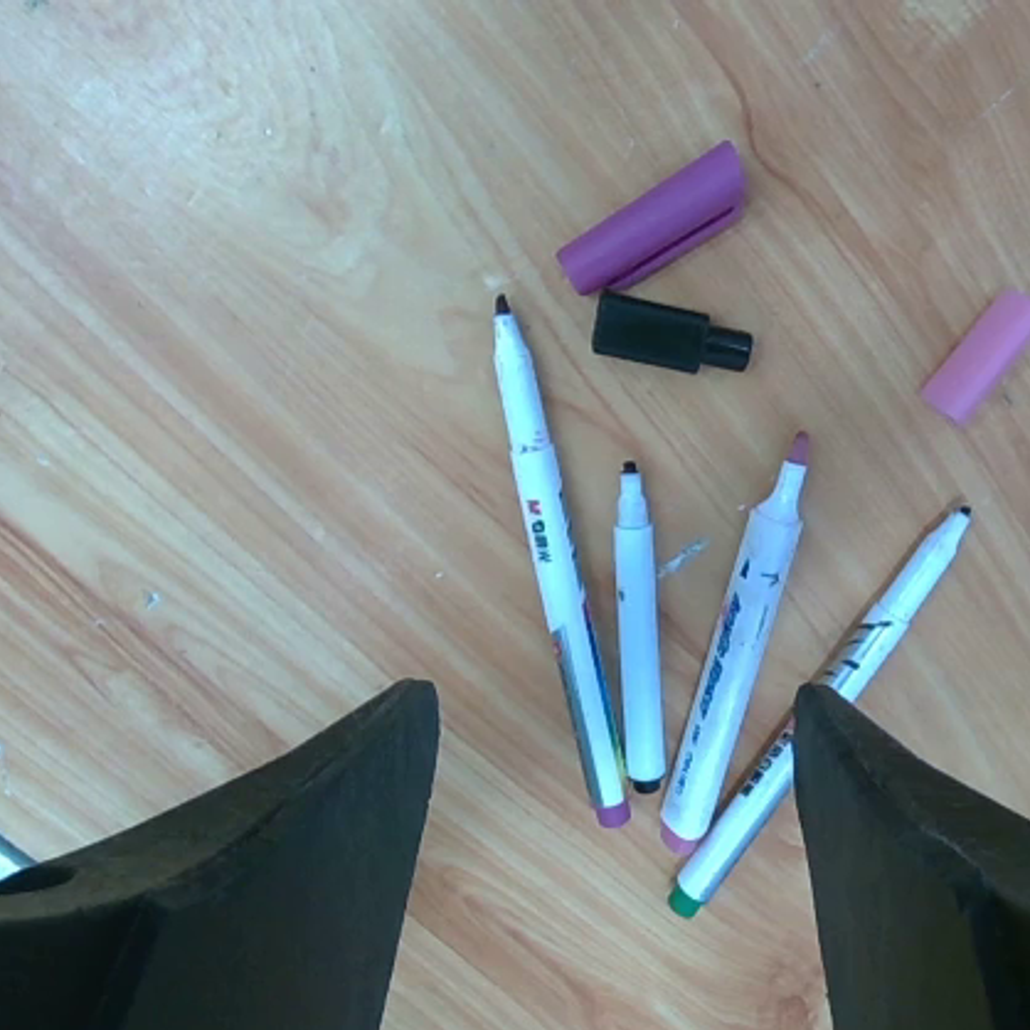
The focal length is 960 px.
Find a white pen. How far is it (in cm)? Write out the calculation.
Pixel: (538, 469)
Edge pixels: (498, 297), (613, 826)
Apparent span = √((613 - 498)² + (826 - 297)²) = 541 px
Real span ≈ 13.1 cm
Distance = focal length × real span / apparent span = 960 × 13.1 / 541 = 23.2 cm
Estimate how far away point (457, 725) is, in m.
0.242
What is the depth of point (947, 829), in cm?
8.9
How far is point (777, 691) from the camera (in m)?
0.247
